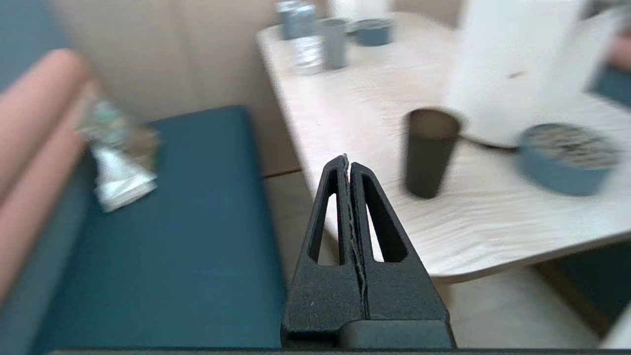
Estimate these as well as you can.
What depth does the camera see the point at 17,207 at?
0.676 m
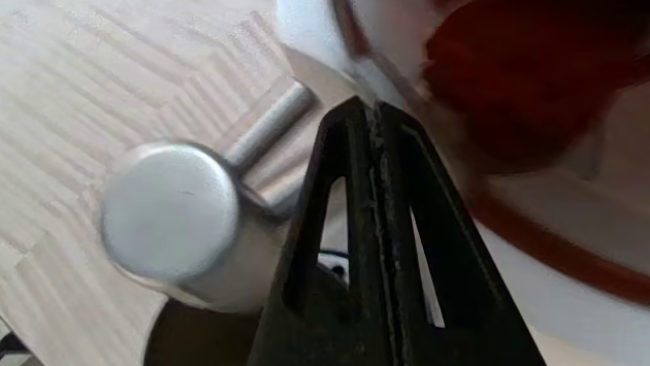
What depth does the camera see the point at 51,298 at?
0.381 m
